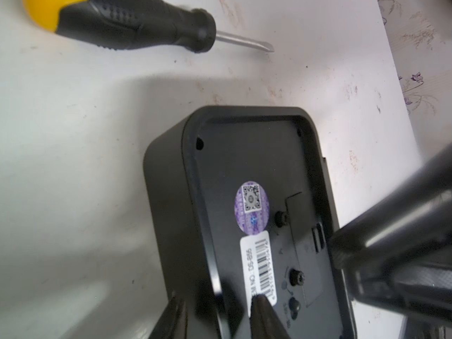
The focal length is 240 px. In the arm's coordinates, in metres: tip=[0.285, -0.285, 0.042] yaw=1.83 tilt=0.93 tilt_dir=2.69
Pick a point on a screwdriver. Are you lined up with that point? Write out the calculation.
Screwdriver: pixel (120, 13)
Where the gripper would land, going straight down: (221, 305)
Gap right in the image ≈ -0.043 m
Gap up in the image ≈ 0.108 m
Image right, in the arm's axes = (cos(yaw), sin(yaw)) = (cos(1.83), sin(1.83)) = (-0.256, 0.967)
Image up, in the arm's axes = (-sin(yaw), cos(yaw)) = (-0.967, -0.256)
Move = gap right × image right + gap up × image up = -0.043 × (-0.256, 0.967) + 0.108 × (-0.967, -0.256) = (-0.093, -0.069) m
Target = tip + move = (0.285, -0.285) + (-0.093, -0.069) = (0.192, -0.354) m
Distance to move = √((-0.093)² + (-0.069)²) = 0.116 m
Lined up (within 0.02 m)? 0.116 ≥ 0.02, so no
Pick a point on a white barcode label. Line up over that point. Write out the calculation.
White barcode label: pixel (259, 267)
Where the gripper would land, going straight down: (221, 305)
Gap right in the image ≈ 0.019 m
Gap up in the image ≈ 0.013 m
Image right, in the arm's axes = (cos(yaw), sin(yaw)) = (cos(1.83), sin(1.83)) = (-0.256, 0.967)
Image up, in the arm's axes = (-sin(yaw), cos(yaw)) = (-0.967, -0.256)
Move = gap right × image right + gap up × image up = 0.019 × (-0.256, 0.967) + 0.013 × (-0.967, -0.256) = (-0.017, 0.015) m
Target = tip + move = (0.285, -0.285) + (-0.017, 0.015) = (0.268, -0.270) m
Distance to move = √((-0.017)² + 0.015²) = 0.023 m
Lined up to begin with (within 0.02 m)? 0.023 ≥ 0.02, so no
